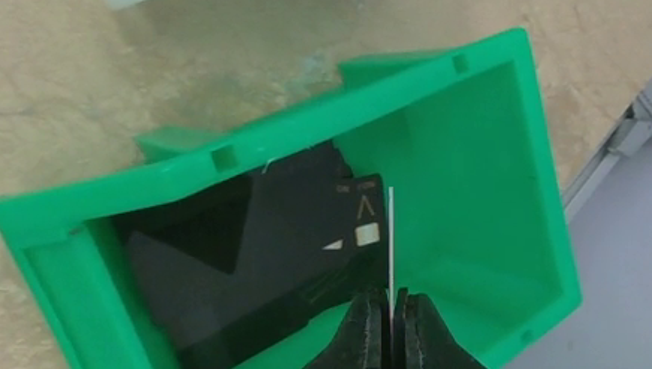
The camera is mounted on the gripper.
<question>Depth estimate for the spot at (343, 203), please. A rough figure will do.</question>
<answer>28 cm</answer>
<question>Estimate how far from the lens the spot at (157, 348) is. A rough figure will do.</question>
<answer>24 cm</answer>
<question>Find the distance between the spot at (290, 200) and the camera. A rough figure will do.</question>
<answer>27 cm</answer>
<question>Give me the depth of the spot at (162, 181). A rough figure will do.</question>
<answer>18 cm</answer>
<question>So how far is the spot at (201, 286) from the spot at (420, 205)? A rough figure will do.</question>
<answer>11 cm</answer>
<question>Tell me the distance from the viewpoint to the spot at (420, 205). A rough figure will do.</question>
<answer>31 cm</answer>
